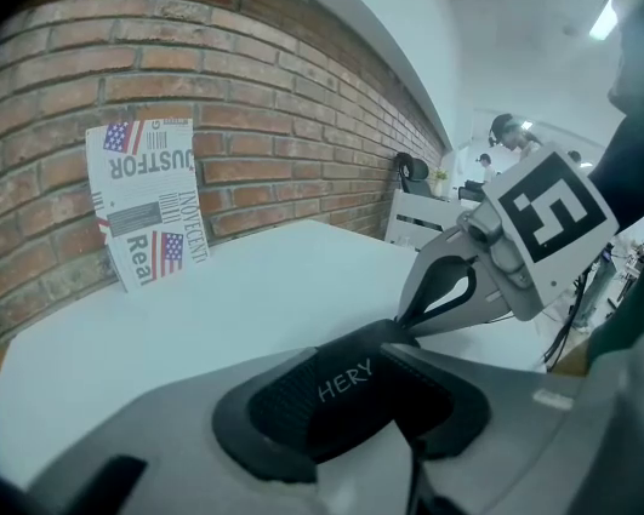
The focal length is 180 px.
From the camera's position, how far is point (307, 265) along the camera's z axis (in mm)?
335

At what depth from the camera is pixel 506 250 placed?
95 millimetres

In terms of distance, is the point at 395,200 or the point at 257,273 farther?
the point at 395,200

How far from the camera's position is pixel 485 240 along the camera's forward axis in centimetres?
10.4

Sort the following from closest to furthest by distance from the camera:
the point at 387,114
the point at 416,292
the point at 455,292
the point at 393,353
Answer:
1. the point at 393,353
2. the point at 416,292
3. the point at 455,292
4. the point at 387,114

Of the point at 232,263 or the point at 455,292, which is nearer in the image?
the point at 455,292

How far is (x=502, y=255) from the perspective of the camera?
96 millimetres

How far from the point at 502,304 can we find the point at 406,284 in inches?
3.65

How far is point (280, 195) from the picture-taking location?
0.49 meters

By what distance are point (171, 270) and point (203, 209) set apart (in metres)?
0.14

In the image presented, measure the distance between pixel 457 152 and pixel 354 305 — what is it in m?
2.92

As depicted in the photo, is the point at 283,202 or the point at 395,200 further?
the point at 395,200

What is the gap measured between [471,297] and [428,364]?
10.0 centimetres

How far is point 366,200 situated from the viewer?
2.791 ft

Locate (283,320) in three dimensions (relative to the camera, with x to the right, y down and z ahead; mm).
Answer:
(-49, 78, 218)

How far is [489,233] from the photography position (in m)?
0.10

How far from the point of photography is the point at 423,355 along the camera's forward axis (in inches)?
2.74

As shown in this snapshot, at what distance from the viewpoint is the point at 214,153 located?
1.073 feet

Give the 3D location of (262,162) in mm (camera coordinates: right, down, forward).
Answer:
(-149, -232, 417)

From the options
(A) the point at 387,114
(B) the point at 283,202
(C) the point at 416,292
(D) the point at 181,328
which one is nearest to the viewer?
(C) the point at 416,292

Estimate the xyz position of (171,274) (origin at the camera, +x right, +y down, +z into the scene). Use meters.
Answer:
(-0.270, 0.029, 0.284)

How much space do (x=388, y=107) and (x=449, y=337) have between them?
40.35 inches
